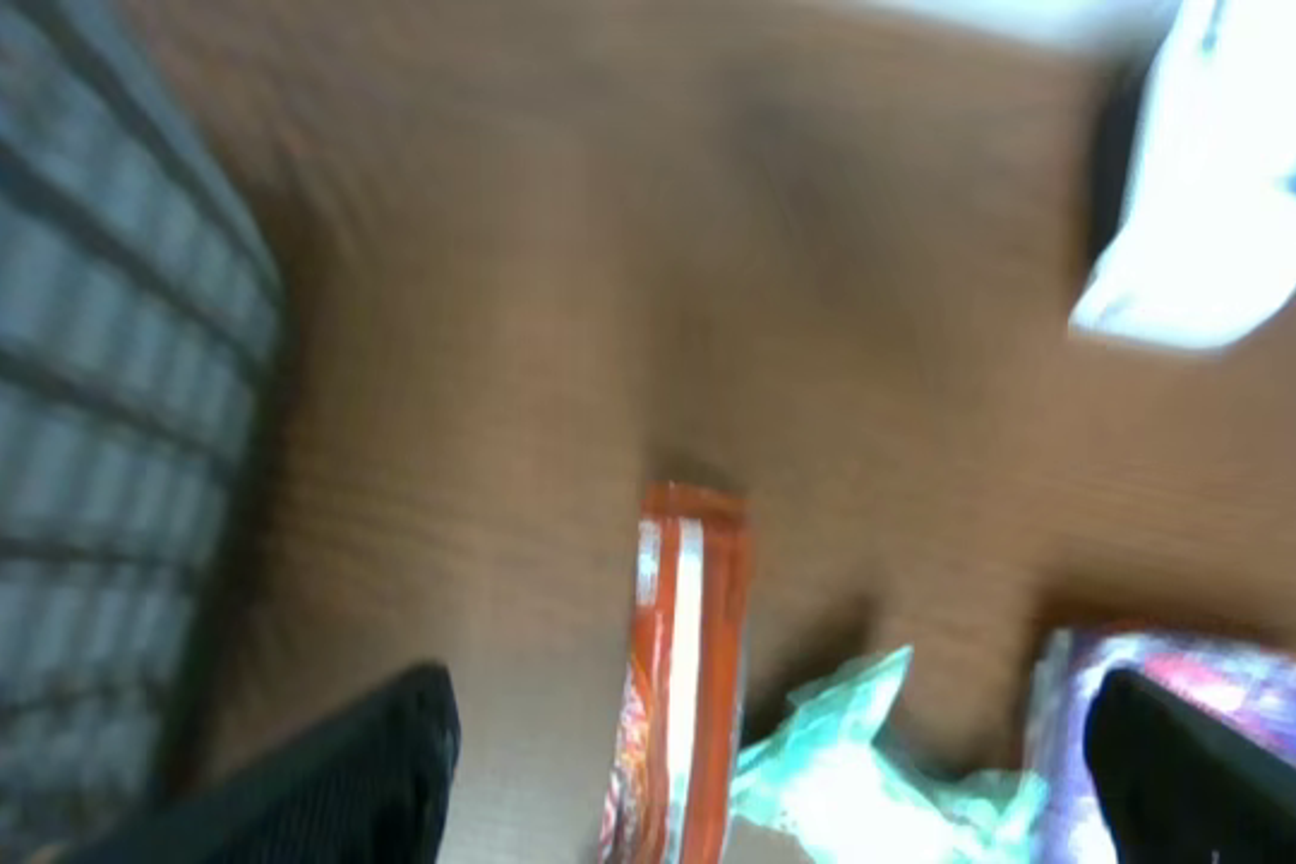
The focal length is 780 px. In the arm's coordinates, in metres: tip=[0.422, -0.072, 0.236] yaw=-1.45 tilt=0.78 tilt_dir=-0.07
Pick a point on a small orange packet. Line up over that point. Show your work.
Small orange packet: at (678, 728)
Where the gripper would land: (661, 691)
Error right in the image: about 0.007 m
Error up in the image: about -0.013 m
Image right, in the arm's axes = (cos(yaw), sin(yaw)) = (cos(-1.45), sin(-1.45)) = (0.121, -0.993)
Image up, in the arm's axes = (-sin(yaw), cos(yaw)) = (0.993, 0.121)
Move = error right * image right + error up * image up = 0.007 * (0.121, -0.993) + (-0.013) * (0.993, 0.121) = (-0.012, -0.009) m
New position = tip + move = (0.422, -0.072) + (-0.012, -0.009) = (0.410, -0.081) m
Length of the move = sqrt((-0.012)^2 + (-0.009)^2) = 0.015 m
Already lined up (within 0.02 m)? 0.015 < 0.02, so yes
